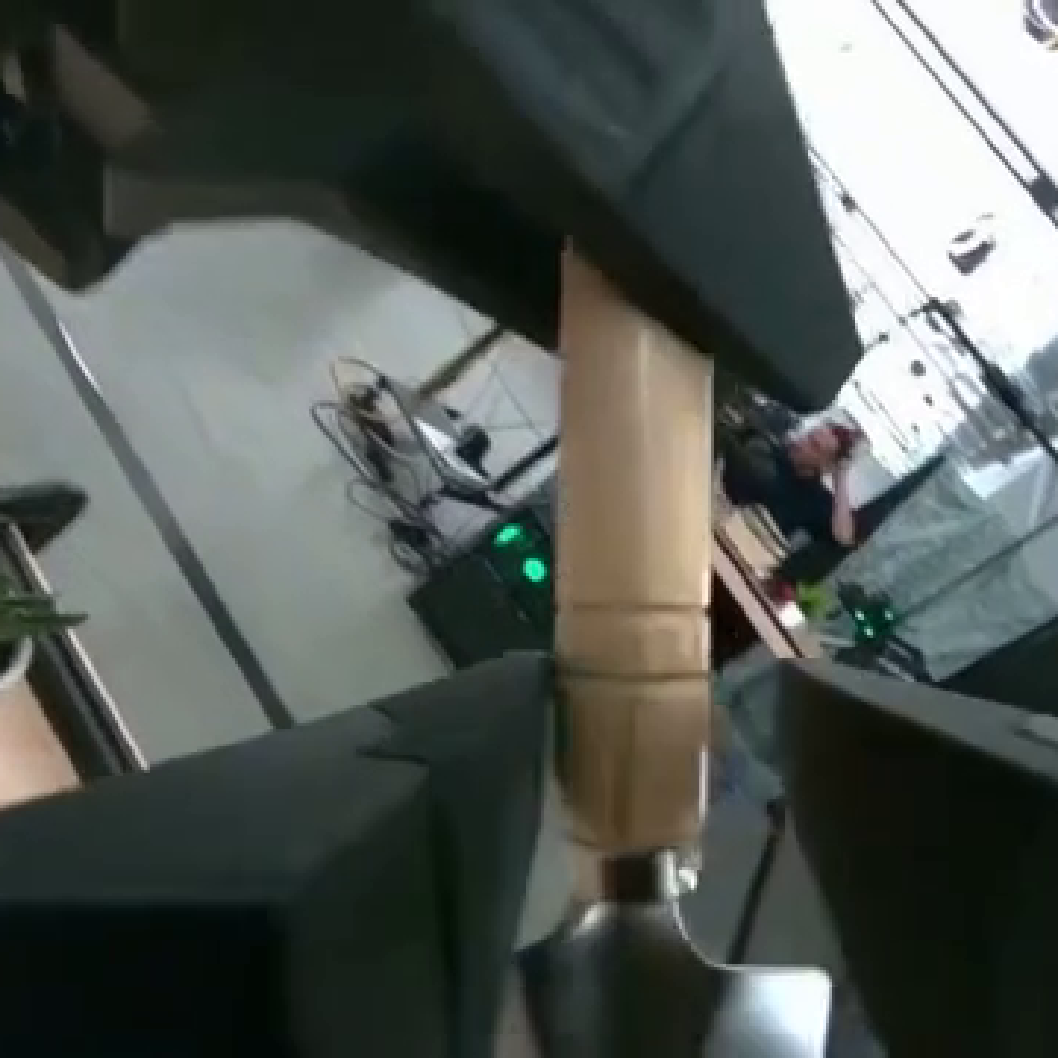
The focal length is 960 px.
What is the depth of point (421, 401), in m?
3.803
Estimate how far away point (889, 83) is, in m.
4.496
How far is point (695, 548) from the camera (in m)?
0.104
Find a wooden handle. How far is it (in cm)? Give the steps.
Location: (636, 377)
Endpoints: (633, 307), (633, 850)
Apparent span = 850 - 307 = 543 px
Physical span ≈ 5.8 cm
Depth = focal length · physical span / apparent span = 960 · 5.8 / 543 = 10.3 cm
